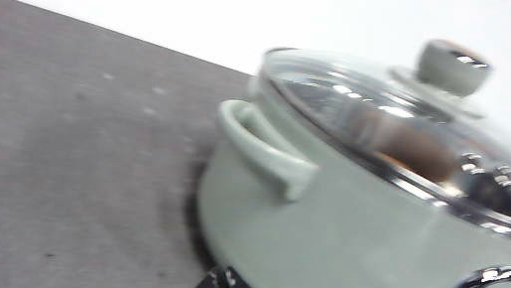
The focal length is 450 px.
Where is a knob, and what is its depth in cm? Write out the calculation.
Position in the image: (449, 67)
Edge pixels: (445, 90), (462, 47)
Size in pixels = √((462 - 445)² + (90 - 47)²) = 46 px
Physical size ≈ 2.8 cm
Distance from the camera = focal length × physical size / size in pixels = 450 × 2.8 / 46 = 27.4 cm
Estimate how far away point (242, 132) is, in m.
0.240
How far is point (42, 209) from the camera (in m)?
0.314
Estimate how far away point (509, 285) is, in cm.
23.0
